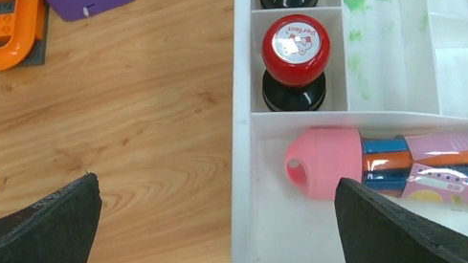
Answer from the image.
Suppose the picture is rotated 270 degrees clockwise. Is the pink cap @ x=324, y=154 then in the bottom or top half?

top

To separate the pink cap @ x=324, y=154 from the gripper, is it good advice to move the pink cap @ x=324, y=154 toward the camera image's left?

no

